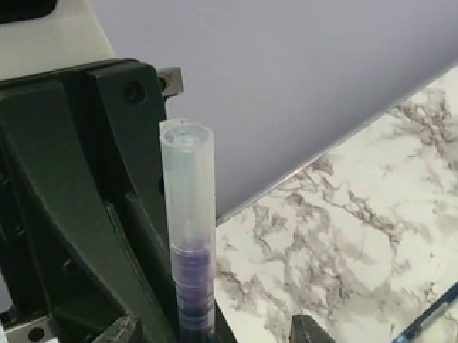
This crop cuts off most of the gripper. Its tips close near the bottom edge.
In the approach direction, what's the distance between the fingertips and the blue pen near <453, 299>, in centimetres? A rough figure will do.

about 20 centimetres

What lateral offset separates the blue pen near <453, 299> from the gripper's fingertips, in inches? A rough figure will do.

right by 8 inches

